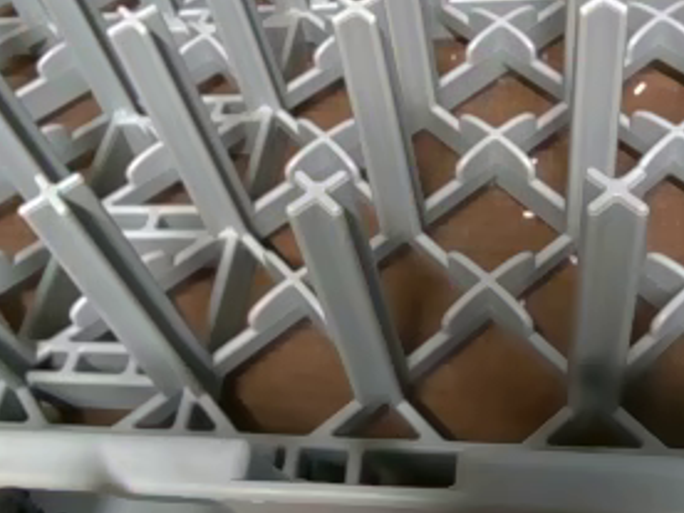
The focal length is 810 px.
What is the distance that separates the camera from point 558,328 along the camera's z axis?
21.6cm

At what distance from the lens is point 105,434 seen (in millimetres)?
117

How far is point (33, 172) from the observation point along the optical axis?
23.5 centimetres

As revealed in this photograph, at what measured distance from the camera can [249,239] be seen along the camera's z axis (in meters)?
0.243

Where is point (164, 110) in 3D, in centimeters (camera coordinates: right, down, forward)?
(-4.4, -3.7, 20.8)

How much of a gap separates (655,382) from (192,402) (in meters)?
0.120

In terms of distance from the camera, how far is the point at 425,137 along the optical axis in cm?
27.0

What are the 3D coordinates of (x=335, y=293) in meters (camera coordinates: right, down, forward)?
(-0.001, 0.007, 0.160)

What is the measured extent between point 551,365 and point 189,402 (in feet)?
0.307

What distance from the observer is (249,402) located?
0.742 ft

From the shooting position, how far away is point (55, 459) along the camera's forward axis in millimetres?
116

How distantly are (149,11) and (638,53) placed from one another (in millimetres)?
157

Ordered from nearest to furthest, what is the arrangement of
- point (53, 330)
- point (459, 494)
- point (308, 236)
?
1. point (459, 494)
2. point (308, 236)
3. point (53, 330)

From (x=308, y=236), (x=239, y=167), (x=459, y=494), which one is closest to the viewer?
(x=459, y=494)

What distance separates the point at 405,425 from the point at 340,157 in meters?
0.085

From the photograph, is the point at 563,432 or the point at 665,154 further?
the point at 665,154

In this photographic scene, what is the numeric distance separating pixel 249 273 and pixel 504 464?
151 millimetres

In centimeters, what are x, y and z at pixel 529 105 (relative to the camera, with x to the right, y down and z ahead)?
(6.3, -5.1, 26.7)

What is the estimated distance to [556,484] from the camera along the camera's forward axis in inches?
3.88

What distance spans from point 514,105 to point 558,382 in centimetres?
10.5

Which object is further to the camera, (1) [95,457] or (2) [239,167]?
(2) [239,167]

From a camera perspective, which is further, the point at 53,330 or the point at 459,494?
the point at 53,330

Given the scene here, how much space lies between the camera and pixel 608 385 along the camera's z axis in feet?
0.578
